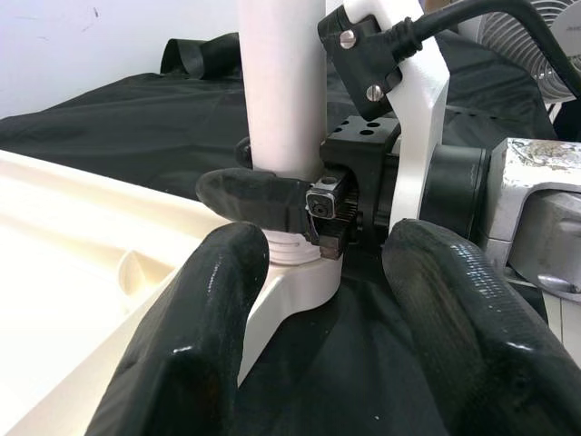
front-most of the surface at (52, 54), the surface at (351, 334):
surface at (351, 334)
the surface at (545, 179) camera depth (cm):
11.4
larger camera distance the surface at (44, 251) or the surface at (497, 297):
surface at (44, 251)
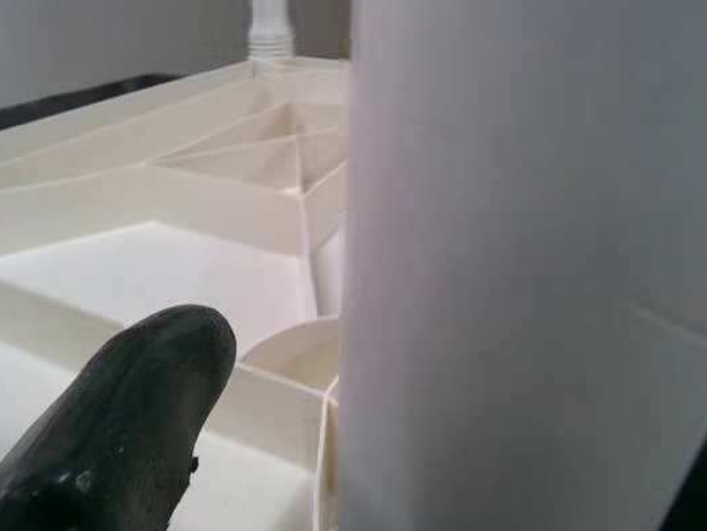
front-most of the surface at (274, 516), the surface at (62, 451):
surface at (62, 451)
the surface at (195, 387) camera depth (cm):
8.1
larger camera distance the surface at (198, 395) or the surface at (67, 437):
surface at (198, 395)
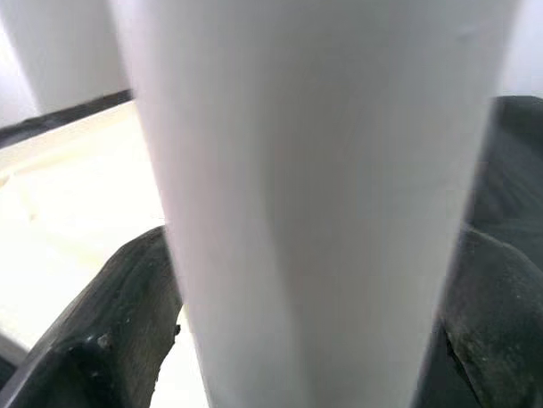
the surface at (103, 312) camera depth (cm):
6.2
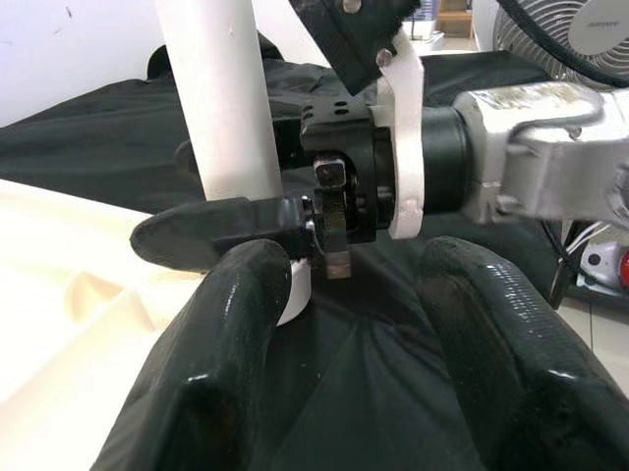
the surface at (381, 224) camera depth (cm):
16.8
